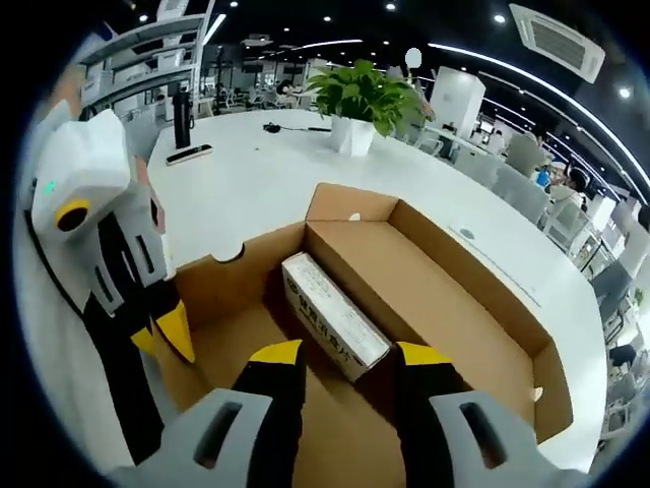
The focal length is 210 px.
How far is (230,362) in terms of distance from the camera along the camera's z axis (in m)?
0.164

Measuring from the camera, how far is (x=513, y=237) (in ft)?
1.646

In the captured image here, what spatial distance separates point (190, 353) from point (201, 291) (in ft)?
0.182

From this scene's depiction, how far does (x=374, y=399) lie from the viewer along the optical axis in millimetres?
164

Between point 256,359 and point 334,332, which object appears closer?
point 256,359

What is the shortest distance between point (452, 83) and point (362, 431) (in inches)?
224.97

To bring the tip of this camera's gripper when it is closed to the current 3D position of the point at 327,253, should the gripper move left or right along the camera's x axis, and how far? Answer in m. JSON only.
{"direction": "left", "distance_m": 0.022}

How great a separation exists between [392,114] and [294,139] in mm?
435

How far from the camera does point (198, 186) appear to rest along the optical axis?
15.91 inches

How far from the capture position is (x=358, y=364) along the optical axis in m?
0.147

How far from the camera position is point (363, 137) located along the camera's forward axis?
637 millimetres

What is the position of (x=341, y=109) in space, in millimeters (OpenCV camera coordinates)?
(6, -415, 540)

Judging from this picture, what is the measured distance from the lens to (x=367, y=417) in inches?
5.87

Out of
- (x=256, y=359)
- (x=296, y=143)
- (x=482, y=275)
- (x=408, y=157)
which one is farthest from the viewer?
(x=408, y=157)

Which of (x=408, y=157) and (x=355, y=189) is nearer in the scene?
(x=355, y=189)

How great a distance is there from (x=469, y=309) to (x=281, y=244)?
21.2 cm

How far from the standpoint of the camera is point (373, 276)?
0.174 metres

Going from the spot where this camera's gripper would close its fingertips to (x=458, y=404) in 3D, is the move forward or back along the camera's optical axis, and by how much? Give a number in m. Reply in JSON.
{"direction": "back", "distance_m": 0.079}

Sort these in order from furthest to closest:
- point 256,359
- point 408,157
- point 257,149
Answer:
point 408,157 > point 257,149 > point 256,359

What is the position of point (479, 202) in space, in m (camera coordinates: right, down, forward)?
(0.509, -0.169, 0.649)

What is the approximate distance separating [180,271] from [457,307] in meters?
0.256

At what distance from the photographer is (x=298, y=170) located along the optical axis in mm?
532

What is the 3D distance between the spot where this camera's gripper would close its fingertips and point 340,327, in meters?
0.029

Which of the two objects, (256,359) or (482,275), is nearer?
(256,359)

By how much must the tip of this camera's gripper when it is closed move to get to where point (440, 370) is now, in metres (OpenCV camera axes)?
(0.031, -0.005, -0.055)

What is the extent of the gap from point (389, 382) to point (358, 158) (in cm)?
69.7

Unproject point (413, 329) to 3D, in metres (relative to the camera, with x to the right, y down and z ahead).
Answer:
(0.053, 0.058, 0.141)
